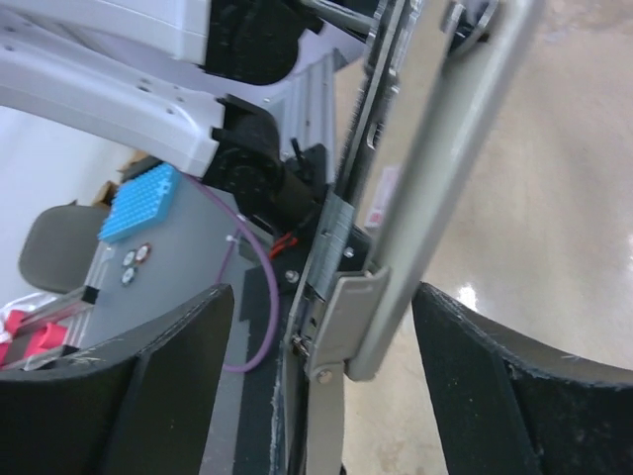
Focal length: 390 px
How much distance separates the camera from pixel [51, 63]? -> 27.0 cm
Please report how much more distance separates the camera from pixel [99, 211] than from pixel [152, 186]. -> 54.5 cm
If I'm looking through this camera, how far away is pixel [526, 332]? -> 27.0 cm
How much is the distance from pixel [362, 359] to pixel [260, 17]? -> 21.9 cm
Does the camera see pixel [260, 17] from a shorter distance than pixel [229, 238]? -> yes
